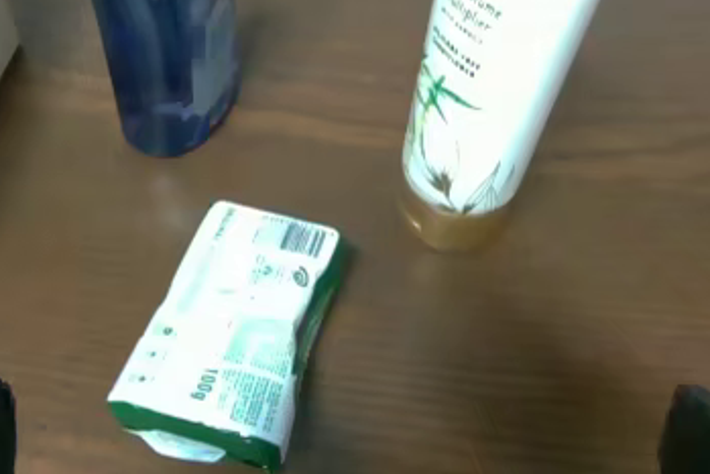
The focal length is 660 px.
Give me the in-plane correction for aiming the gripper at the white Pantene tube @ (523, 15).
2.1 in right, 1.5 in up

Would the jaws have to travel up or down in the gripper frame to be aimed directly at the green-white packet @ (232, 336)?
Down

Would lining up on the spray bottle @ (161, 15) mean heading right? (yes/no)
No

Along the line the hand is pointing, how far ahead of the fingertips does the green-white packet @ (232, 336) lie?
3.9 in

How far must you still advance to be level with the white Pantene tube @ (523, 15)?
4.9 in

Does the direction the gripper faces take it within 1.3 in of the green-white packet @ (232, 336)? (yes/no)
No

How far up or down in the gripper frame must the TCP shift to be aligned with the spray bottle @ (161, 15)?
1.2 in up

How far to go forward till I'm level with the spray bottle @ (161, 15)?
7.2 in

